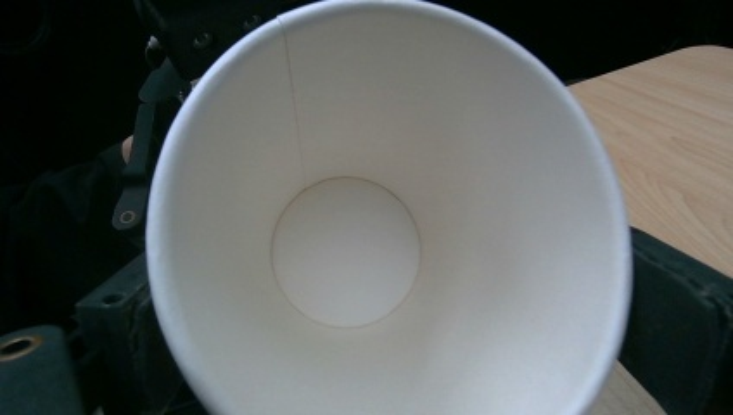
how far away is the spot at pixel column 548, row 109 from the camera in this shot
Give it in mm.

approx. 73 millimetres

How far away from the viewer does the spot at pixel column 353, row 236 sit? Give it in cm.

approx. 12.7 centimetres

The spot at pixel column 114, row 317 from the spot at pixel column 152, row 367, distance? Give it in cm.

approx. 1.2 centimetres

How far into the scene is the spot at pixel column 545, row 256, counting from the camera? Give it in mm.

approx. 82 millimetres

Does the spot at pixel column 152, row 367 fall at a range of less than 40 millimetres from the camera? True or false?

false

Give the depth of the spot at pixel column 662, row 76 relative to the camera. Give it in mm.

approx. 426 millimetres

